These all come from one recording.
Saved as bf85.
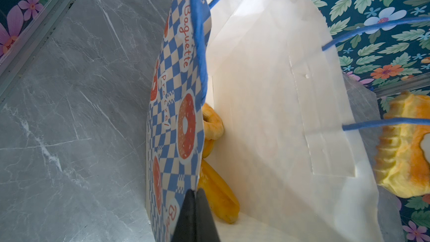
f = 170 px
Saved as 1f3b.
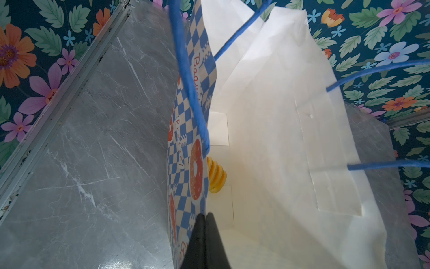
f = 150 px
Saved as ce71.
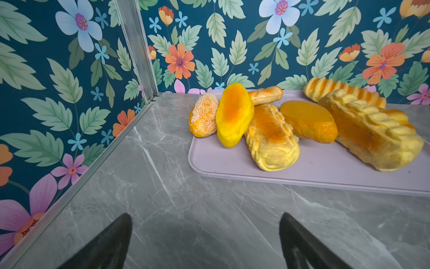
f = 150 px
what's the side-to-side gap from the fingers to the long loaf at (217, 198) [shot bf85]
1.3 in right.
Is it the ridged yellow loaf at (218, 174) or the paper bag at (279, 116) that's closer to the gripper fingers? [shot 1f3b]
The paper bag.
